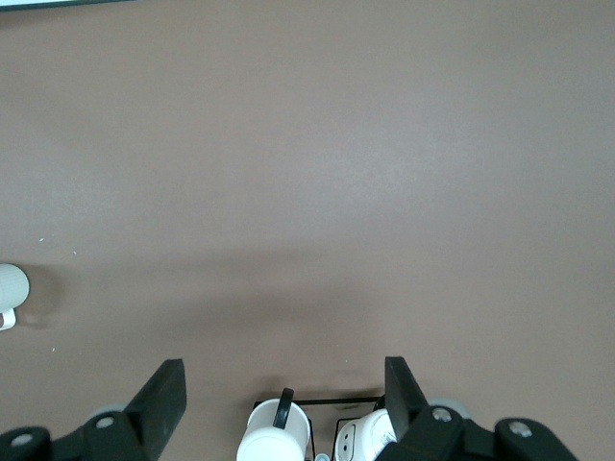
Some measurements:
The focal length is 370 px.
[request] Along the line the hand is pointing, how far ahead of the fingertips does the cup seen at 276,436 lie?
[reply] Still 27.6 cm.
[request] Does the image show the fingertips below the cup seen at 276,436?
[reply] No.
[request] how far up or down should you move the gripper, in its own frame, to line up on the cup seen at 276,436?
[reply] Go 23.1 cm down.
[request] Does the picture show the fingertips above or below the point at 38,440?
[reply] In the picture, the fingertips are above the point at 38,440.
